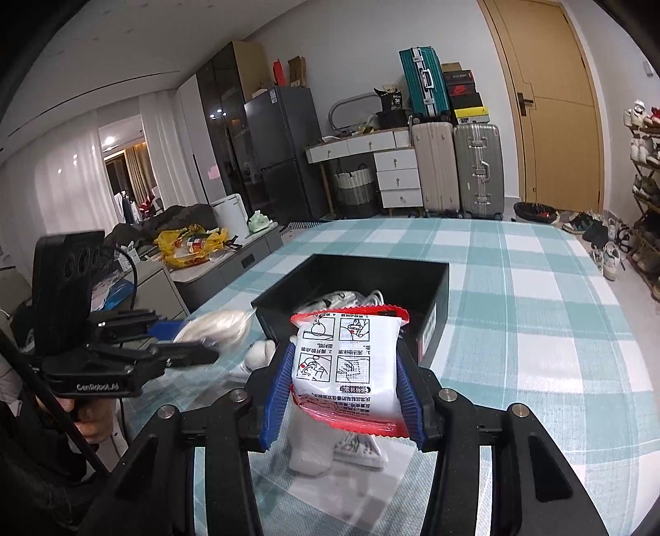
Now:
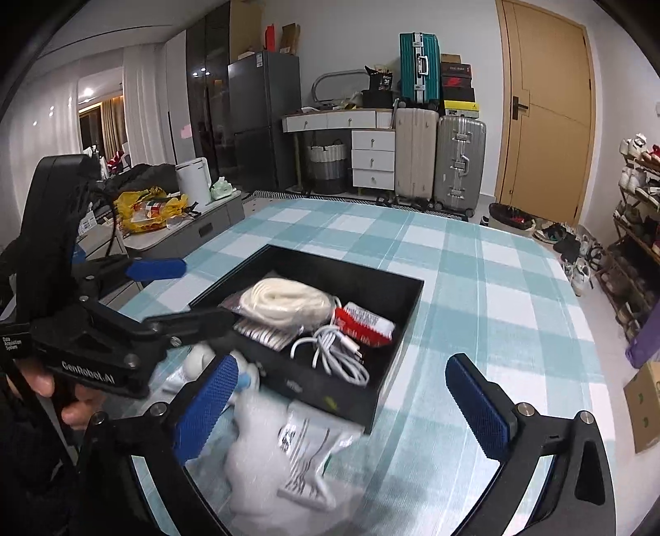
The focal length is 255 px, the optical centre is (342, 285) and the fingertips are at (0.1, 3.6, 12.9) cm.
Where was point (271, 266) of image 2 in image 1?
[319, 277]
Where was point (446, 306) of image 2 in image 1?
[476, 291]
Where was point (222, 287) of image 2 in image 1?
[280, 290]
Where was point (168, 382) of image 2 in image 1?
[233, 374]
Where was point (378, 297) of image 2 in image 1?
[411, 287]
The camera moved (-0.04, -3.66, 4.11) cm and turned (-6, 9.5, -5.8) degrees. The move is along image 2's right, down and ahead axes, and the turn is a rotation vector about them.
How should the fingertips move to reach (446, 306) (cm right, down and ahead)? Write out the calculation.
Same point in image 1: (476, 291)
Lens distortion: significant, but it mostly cancels in the depth
Corrected for the turn = (476, 291) rotated by (6, -9.5, 5.8) degrees = (426, 275)
Shift in y = 275 − 306 = -31 px
Pixels from centre = 275 − 285 = -10 px
Depth = (focal length × move down − pixels from centre × move ahead) ÷ shift = (255 × (-3.66) − (-10) × 4.11) ÷ (-31) = (-933.3 − (-41.1)) ÷ (-31) = -892.2 ÷ (-31) = 28.8 cm
Right of the camera ≈ 12.5 cm
Down from the camera ≈ 2.5 cm
From the fingertips = (right, down, depth) − fingertips = (12.5, 2.5, 28.8) − (0.1, 3.6, 12.9) = (12.4, -1.1, 15.9) cm
Between the fingers? no
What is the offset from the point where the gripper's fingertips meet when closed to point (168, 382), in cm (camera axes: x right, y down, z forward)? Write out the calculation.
Same point in image 1: (233, 374)
Lens distortion: too large to triangulate
Estimated depth ≈ 18.9 cm
Right of the camera ≈ -16.8 cm
Down from the camera ≈ 9.3 cm
From the fingertips = (right, down, depth) − fingertips = (-16.8, 9.3, 18.9) − (0.1, 3.6, 12.9) = (-16.9, 5.7, 6.0) cm
Between the fingers? no
